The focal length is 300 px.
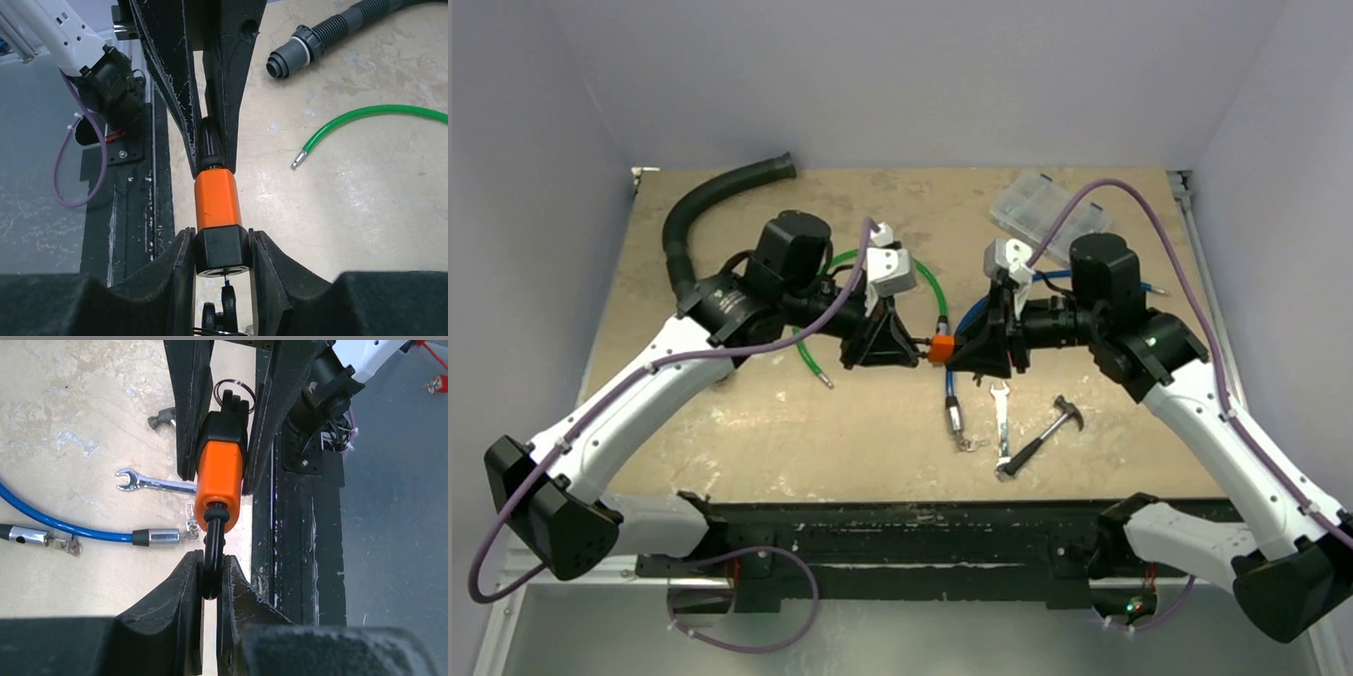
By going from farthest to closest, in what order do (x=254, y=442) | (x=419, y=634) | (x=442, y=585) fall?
(x=442, y=585) > (x=419, y=634) > (x=254, y=442)

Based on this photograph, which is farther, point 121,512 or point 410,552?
point 410,552

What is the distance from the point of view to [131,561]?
0.400 meters

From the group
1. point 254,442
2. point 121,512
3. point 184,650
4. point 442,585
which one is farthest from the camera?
point 442,585

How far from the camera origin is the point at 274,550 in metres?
0.450

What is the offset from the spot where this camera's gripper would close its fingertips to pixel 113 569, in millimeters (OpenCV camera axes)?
(-138, 54, 243)

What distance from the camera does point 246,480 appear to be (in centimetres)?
14.7

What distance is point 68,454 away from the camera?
424 mm

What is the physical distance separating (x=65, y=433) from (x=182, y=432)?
0.370 m

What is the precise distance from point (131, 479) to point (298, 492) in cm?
25.9

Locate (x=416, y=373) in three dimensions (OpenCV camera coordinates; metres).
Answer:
(0.421, -0.294, 0.644)

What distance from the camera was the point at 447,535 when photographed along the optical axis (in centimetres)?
52.6

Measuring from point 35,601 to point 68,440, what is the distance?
0.715 feet

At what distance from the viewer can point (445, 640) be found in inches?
18.14

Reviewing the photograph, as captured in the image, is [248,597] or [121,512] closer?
[248,597]

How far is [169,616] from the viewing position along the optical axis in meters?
0.074

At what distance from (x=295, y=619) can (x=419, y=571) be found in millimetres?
240

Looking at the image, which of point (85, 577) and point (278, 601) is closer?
point (85, 577)

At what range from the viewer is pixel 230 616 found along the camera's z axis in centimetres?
7.4

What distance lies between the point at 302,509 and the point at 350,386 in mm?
188

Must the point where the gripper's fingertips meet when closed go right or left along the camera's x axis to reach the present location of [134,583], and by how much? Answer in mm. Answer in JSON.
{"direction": "left", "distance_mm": 111}

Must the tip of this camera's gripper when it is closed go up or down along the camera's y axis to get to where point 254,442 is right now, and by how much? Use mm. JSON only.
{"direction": "up", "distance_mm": 55}

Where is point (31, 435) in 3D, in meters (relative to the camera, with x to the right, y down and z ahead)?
(-0.268, -0.101, 0.421)

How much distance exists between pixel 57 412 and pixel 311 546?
0.428 meters

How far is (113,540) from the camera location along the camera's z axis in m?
0.388

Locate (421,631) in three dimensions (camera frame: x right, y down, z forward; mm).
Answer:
(307, 192, 456)

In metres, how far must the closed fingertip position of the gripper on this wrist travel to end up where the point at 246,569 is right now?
0.295
